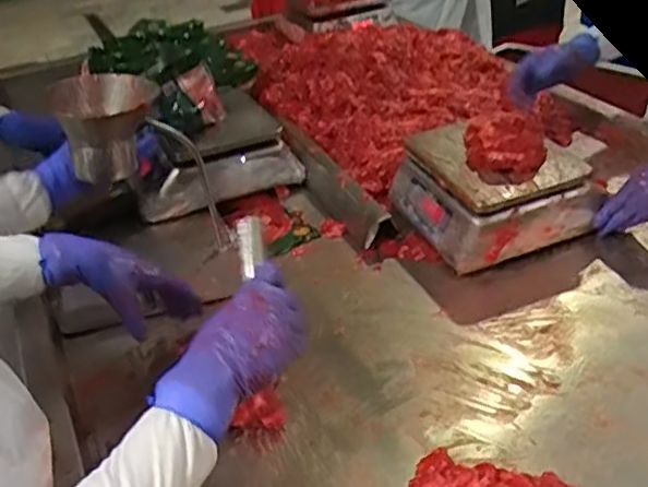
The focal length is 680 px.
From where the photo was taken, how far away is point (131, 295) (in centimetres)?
85.0

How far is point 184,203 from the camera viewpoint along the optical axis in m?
1.071

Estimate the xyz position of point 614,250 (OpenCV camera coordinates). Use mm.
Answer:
(401, 10, 942)

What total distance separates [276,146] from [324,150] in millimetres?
94

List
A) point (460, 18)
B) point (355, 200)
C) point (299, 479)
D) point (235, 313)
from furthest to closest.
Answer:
point (460, 18) > point (355, 200) > point (299, 479) > point (235, 313)

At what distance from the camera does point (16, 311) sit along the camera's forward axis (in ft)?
2.689

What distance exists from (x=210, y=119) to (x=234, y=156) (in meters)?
0.084

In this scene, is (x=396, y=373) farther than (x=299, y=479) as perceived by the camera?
Yes

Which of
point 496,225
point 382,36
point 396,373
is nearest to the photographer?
point 396,373

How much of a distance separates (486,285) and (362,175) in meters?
0.304

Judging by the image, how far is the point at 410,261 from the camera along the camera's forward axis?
3.164 ft

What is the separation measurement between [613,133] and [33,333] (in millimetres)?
990

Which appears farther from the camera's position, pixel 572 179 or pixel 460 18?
pixel 460 18

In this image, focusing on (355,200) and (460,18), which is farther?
(460,18)

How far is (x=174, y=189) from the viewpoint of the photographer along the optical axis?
1069 mm

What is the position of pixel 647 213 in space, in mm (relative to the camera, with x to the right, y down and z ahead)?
(432, -40, 912)

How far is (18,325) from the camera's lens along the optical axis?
84.0cm

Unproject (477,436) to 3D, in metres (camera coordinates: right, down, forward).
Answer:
(0.160, 0.201, 0.711)

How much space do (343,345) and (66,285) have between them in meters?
0.331

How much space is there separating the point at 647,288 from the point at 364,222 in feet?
1.271

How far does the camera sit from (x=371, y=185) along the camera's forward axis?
3.600 ft

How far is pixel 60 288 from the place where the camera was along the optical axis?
2.606 ft

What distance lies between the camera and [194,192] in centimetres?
107.2
